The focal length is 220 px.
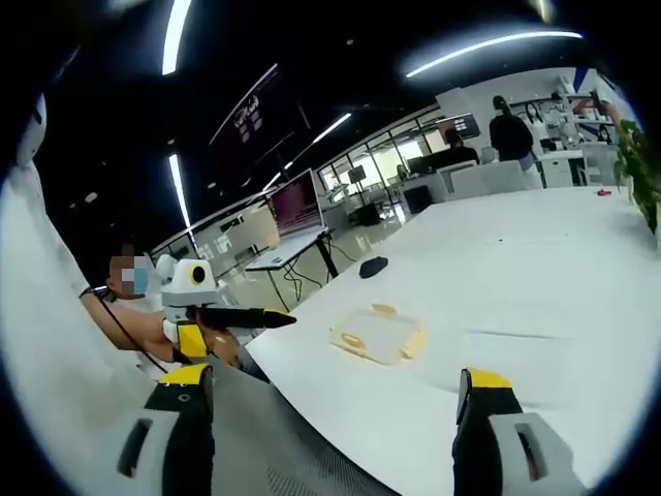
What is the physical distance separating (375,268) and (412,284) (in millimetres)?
172

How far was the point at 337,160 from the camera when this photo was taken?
5685mm

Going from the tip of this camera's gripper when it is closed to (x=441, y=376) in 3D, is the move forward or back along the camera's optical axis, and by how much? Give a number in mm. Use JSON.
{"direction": "forward", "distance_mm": 110}

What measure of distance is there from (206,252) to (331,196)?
12.033ft

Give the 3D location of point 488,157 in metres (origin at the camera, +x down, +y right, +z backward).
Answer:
(-2.101, 3.087, -3.087)

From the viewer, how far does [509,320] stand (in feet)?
0.81

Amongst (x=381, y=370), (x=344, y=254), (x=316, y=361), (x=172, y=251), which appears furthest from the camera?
(x=172, y=251)

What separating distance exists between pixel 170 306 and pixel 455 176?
1344mm

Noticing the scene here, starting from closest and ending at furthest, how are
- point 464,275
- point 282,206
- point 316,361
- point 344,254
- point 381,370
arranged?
point 381,370 < point 316,361 < point 464,275 < point 282,206 < point 344,254

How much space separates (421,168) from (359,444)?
510.3cm

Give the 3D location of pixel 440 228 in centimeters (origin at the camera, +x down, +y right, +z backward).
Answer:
(-13.3, 41.5, -74.8)

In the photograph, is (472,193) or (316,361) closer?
(316,361)

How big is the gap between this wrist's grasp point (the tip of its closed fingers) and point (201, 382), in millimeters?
88

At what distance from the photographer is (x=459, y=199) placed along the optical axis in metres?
1.03

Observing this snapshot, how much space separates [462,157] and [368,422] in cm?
246.9

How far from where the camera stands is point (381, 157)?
17.596 feet

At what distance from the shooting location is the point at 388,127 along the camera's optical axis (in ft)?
16.28

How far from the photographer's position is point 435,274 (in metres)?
0.49

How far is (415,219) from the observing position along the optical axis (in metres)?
1.03

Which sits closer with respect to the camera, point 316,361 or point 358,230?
point 316,361

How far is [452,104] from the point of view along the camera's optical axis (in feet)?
10.78

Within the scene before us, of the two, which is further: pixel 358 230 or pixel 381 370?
pixel 358 230

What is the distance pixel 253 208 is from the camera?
547.7 cm

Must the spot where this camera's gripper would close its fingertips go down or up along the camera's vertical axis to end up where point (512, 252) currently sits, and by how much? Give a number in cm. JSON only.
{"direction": "up", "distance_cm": 8.2}

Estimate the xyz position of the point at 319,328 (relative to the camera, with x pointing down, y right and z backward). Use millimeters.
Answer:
(151, -28, -497)

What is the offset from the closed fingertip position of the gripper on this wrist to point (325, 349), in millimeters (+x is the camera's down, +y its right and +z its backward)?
(115, -23, -281)

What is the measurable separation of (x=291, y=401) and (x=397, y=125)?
631.4 cm
